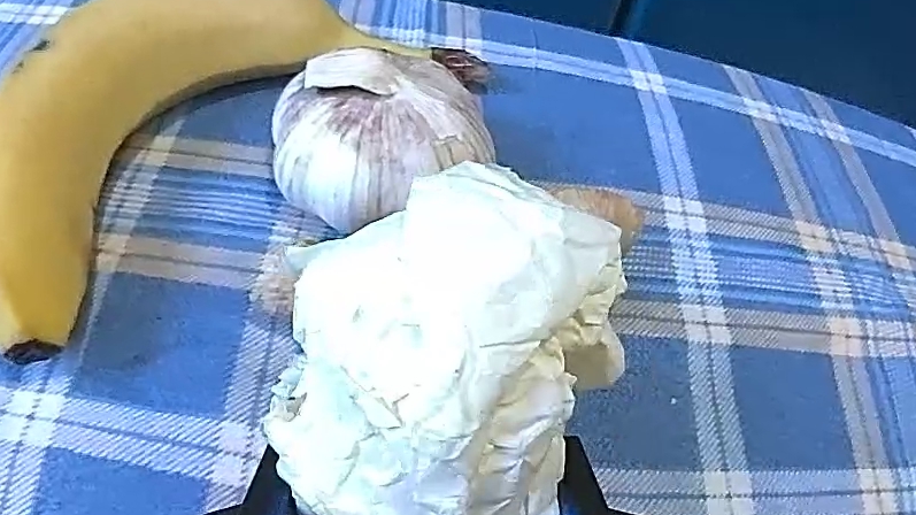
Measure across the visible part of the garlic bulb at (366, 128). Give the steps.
True span ≈ 5.0 cm
Edge pixels: (273, 175), (459, 82)
Span in pixels = sqrt((459 - 273)^2 + (175 - 82)^2) = 208 px
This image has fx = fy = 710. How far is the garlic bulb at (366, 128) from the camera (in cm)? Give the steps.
Depth = focal length * true span / span in pixels = 710 * 5.0 / 208 = 17.1 cm
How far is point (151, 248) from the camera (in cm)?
16.3
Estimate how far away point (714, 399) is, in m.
0.161
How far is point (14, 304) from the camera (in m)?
0.123
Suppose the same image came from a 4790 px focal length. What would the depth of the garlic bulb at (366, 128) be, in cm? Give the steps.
Depth = focal length * true span / span in pixels = 4790 * 5.0 / 208 = 115.1 cm
